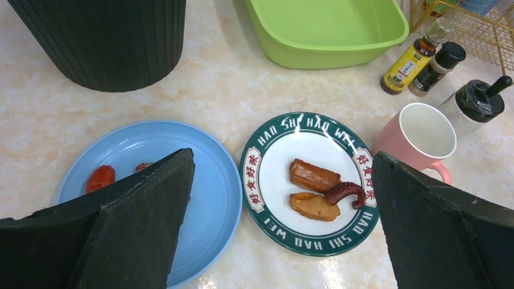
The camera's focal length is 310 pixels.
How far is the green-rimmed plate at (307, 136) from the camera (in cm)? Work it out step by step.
Actual span ≈ 19.7 cm
Edges: (300, 112), (316, 255)
Span in the image = √((316 - 300)² + (255 - 112)²) = 144 px
Distance from the camera = focal length · actual span / span in the image = 310 · 19.7 / 144 = 42.4 cm
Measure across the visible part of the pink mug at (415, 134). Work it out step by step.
Actual span ≈ 8.9 cm
Edges: (387, 123), (454, 151)
Span in the image = √((454 - 387)² + (151 - 123)²) = 73 px
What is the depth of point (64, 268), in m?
0.062
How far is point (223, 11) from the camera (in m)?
0.563
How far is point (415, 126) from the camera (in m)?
0.431
